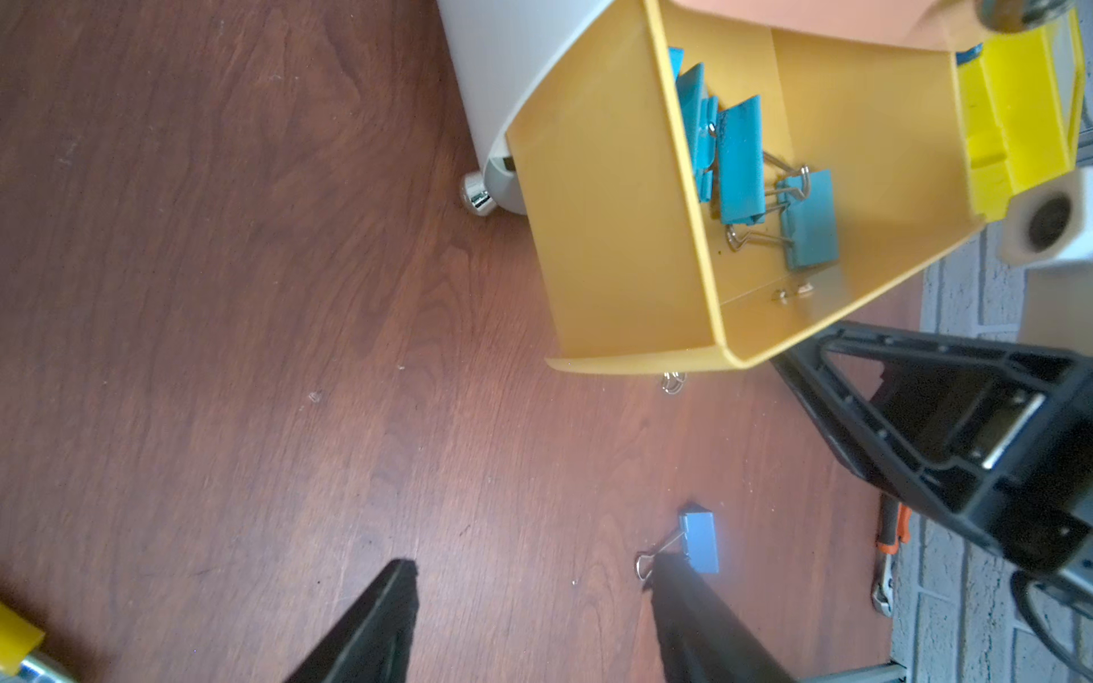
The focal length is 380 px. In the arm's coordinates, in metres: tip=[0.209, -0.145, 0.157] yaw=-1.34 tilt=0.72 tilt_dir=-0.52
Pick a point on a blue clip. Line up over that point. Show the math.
Blue clip: pixel (810, 233)
Where the gripper would land: (409, 453)
Error right in the image ≈ 0.203 m
Error up in the image ≈ 0.119 m
Image right, in the arm's axes = (cos(yaw), sin(yaw)) = (cos(-1.34), sin(-1.34)) = (0.229, -0.973)
Image up, in the arm's axes = (-sin(yaw), cos(yaw)) = (0.973, 0.229)
Move = error right × image right + error up × image up = 0.203 × (0.229, -0.973) + 0.119 × (0.973, 0.229) = (0.162, -0.170) m
New position = tip + move = (0.209, -0.145) + (0.162, -0.170) = (0.371, -0.315) m
Length of the move = √(0.162² + (-0.170)²) = 0.235 m
Lined up to begin with (within 0.02 m)? 0.235 ≥ 0.02, so no
